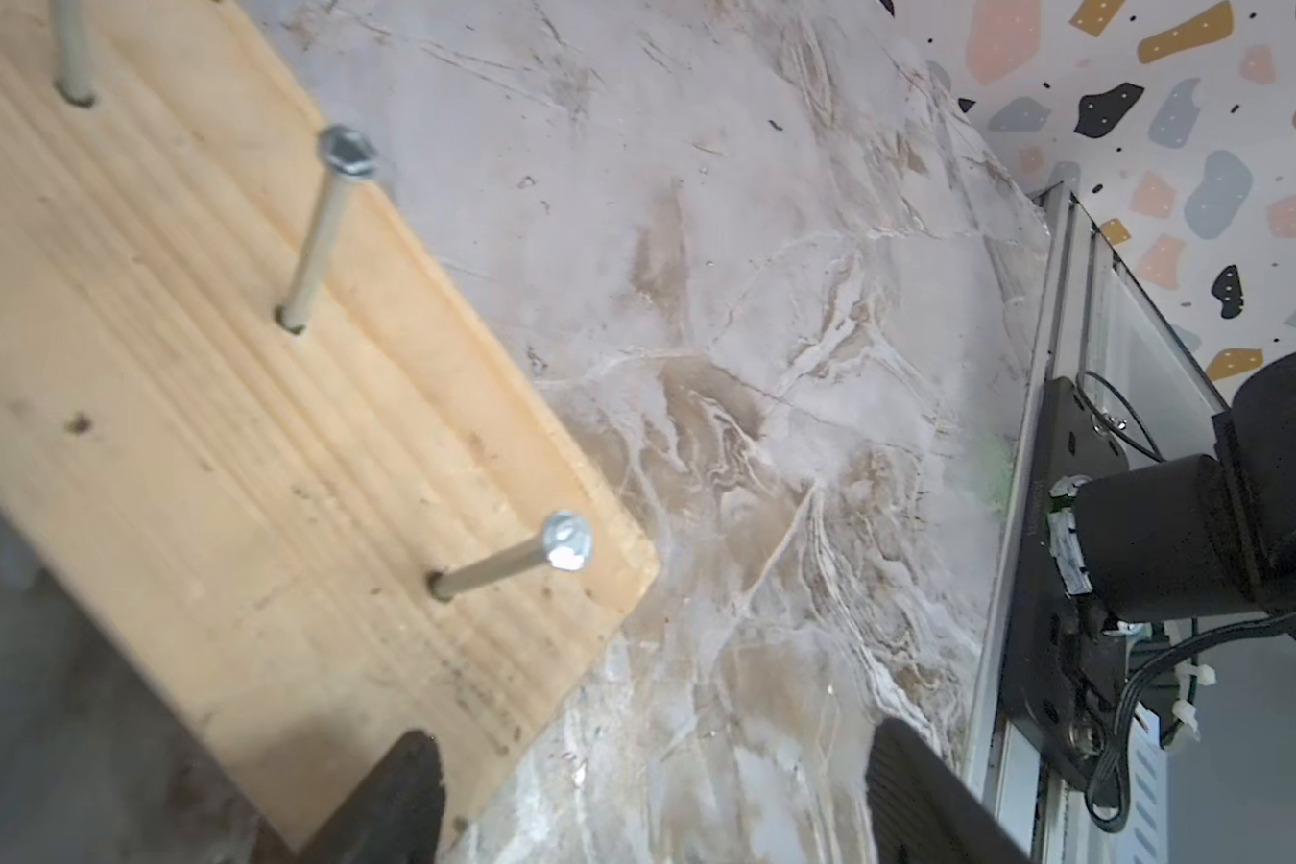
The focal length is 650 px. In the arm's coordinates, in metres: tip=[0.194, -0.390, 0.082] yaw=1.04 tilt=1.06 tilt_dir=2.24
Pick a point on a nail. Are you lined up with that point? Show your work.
Nail: at (348, 155)
Going straight down, the gripper lands at: (488, 756)
Gap right in the image: about -0.059 m
Gap up in the image: about 0.072 m
Image right, in the arm's axes = (cos(yaw), sin(yaw)) = (cos(1.04), sin(1.04)) = (0.506, 0.862)
Image up, in the arm's axes = (-sin(yaw), cos(yaw)) = (-0.862, 0.506)
Move = gap right * image right + gap up * image up = -0.059 * (0.506, 0.862) + 0.072 * (-0.862, 0.506) = (-0.092, -0.014) m
Target = tip + move = (0.194, -0.390) + (-0.092, -0.014) = (0.102, -0.404) m
Distance to move = sqrt((-0.092)^2 + (-0.014)^2) = 0.093 m
Lined up (within 0.02 m)? 0.093 >= 0.02, so no
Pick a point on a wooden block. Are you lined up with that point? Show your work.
Wooden block: at (239, 478)
Going straight down, the gripper lands at: (488, 756)
Gap right in the image: about -0.061 m
Gap up in the image: about 0.038 m
Image right, in the arm's axes = (cos(yaw), sin(yaw)) = (cos(1.04), sin(1.04)) = (0.506, 0.862)
Image up, in the arm's axes = (-sin(yaw), cos(yaw)) = (-0.862, 0.506)
Move = gap right * image right + gap up * image up = -0.061 * (0.506, 0.862) + 0.038 * (-0.862, 0.506) = (-0.064, -0.033) m
Target = tip + move = (0.194, -0.390) + (-0.064, -0.033) = (0.130, -0.423) m
Distance to move = sqrt((-0.064)^2 + (-0.033)^2) = 0.072 m
Lined up (within 0.02 m)? 0.072 >= 0.02, so no
